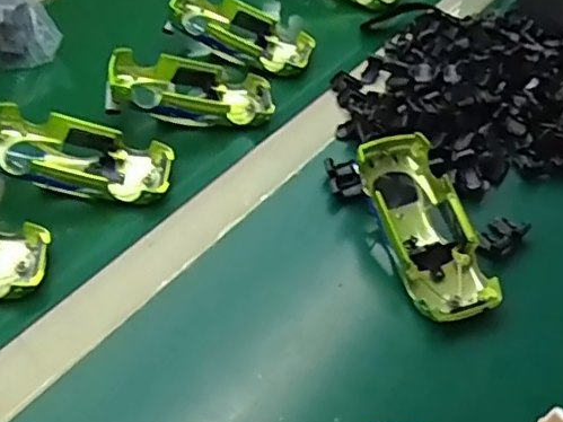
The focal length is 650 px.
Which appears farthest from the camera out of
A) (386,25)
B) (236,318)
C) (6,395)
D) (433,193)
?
(386,25)

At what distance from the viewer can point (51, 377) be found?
0.37 meters

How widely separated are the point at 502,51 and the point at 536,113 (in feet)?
0.21

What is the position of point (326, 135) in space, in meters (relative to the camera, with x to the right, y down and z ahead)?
(0.036, -0.061, 0.529)

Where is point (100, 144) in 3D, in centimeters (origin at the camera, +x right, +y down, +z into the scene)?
(-13.7, -5.0, 49.4)

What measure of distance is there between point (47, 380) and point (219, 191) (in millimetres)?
174

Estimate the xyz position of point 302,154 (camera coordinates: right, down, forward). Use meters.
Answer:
(0.017, -0.045, 0.517)

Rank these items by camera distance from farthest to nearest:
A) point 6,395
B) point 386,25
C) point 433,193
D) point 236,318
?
1. point 386,25
2. point 433,193
3. point 236,318
4. point 6,395

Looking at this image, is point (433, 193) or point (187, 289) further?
point (433, 193)

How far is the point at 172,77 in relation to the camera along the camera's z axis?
0.55 meters

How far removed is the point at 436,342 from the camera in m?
0.41

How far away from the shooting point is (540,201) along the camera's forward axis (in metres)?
0.50

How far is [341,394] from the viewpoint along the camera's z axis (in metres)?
0.37

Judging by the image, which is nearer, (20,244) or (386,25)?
(20,244)

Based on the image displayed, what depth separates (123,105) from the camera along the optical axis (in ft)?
1.68

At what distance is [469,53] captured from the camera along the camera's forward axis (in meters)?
0.57

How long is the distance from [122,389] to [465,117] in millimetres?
316

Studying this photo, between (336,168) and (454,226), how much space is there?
10.0 cm

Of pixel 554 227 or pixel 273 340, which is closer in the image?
pixel 273 340

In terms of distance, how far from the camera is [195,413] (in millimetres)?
361

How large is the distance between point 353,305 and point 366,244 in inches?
2.43

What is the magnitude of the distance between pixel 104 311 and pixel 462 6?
553 mm

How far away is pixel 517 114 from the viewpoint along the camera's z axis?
521mm
